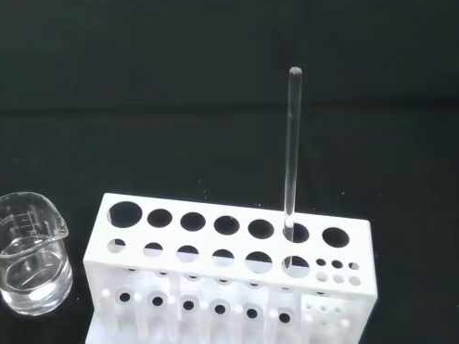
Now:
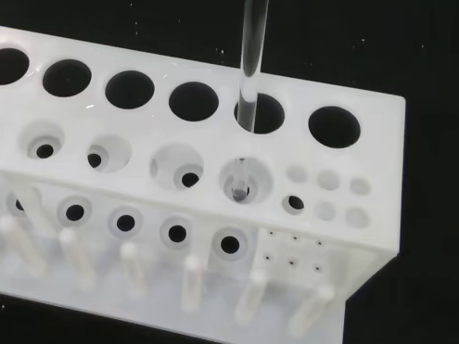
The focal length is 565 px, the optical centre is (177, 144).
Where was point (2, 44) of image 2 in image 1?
[155, 207]
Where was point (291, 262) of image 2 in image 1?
[323, 323]
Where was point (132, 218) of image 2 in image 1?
[223, 306]
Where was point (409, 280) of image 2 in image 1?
[393, 331]
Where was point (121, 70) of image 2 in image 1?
[220, 216]
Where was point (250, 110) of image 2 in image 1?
[290, 231]
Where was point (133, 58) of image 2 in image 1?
[225, 209]
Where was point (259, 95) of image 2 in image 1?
[294, 223]
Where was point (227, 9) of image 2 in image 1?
[259, 179]
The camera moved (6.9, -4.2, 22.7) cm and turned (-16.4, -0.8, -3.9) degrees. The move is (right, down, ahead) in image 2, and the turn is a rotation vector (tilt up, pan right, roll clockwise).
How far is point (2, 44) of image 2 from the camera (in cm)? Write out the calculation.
Match in image 1: (155, 207)
Lens distortion: small
Corrected for the turn = (155, 207) rotated by (16.4, 0.8, 3.9) degrees = (164, 43)
Parallax in x = 164 - 2 = 162 px
Pixels from centre = 164 - 177 = -13 px
Depth = (focal length × move right - pixels from centre × move ahead) / parallax = (565 × 6.9 - (-13) × 22.7) / 162 = (3898.5 - (-295.1)) / 162 = 4193.6 / 162 = 25.9 cm
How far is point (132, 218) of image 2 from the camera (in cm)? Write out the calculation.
Match in image 1: (223, 306)
Lens distortion: small
Corrected for the turn = (223, 306) rotated by (16.4, 0.8, 3.9) degrees = (224, 143)
Parallax in x = 224 - 132 = 92 px
Pixels from centre = 224 - 177 = 47 px
Depth = (focal length × move right - pixels from centre × move ahead) / parallax = (565 × 6.9 - 47 × 22.7) / 92 = (3898.5 - 1066.9) / 92 = 2831.6 / 92 = 30.8 cm
